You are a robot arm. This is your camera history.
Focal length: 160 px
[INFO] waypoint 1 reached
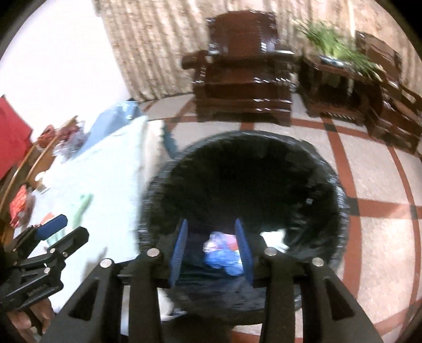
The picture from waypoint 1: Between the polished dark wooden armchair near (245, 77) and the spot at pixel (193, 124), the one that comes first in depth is the polished dark wooden armchair near (245, 77).
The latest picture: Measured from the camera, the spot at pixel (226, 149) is 33 cm away.
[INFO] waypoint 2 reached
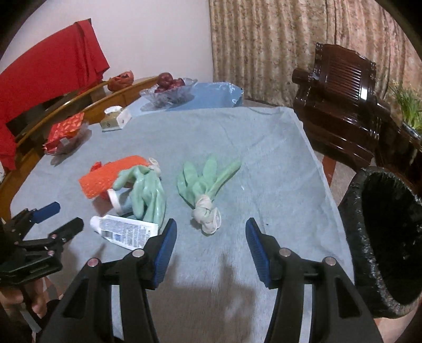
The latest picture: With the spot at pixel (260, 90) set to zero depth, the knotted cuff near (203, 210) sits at -175 cm.
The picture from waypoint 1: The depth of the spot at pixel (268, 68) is 121 cm.
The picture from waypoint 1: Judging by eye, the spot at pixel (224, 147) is 33 cm from the camera.
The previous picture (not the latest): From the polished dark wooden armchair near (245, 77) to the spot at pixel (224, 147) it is 107 cm.
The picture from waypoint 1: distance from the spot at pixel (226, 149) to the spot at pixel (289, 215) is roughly 20 cm
